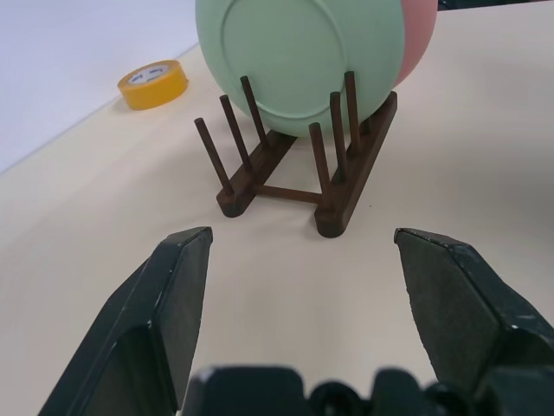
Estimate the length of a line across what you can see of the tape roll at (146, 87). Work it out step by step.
Actual size ≈ 10.3 cm
Edges: (124, 98), (183, 71)
Apparent size = sqrt((183 - 124)^2 + (98 - 71)^2) = 65 px
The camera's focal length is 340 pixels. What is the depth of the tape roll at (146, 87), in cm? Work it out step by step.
Depth = focal length * actual size / apparent size = 340 * 10.3 / 65 = 53.9 cm
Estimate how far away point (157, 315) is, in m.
0.06
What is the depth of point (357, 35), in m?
0.25
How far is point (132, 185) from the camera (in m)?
0.38
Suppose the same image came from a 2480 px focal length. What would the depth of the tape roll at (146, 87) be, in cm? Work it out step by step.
Depth = focal length * actual size / apparent size = 2480 * 10.3 / 65 = 393.0 cm
